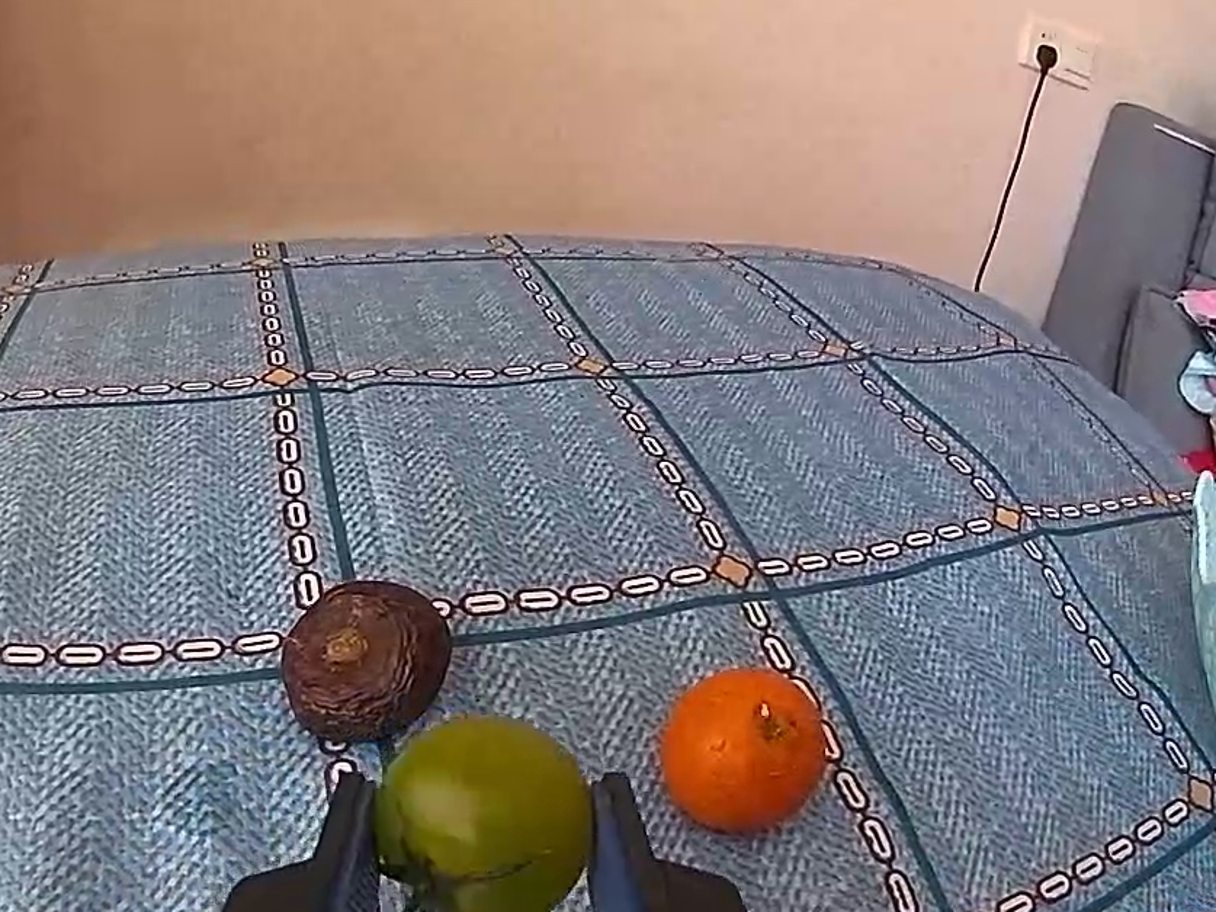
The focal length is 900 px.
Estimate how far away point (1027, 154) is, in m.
1.125
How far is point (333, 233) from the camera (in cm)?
105.5
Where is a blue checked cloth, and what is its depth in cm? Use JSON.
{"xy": [53, 529], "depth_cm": 25.0}
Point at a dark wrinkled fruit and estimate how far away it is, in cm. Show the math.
Position in the image: (365, 660)
Edge pixels: (296, 717), (434, 607)
Size in the image = √((434 - 296)² + (717 - 607)²) = 176 px
Real size ≈ 4.2 cm
Distance from the camera = focal length · real size / size in the image = 900 · 4.2 / 176 = 21.5 cm
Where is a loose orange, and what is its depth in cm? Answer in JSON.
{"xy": [743, 750], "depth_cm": 18.8}
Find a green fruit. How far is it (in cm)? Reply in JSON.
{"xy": [484, 822], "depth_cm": 10.9}
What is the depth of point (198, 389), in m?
0.317
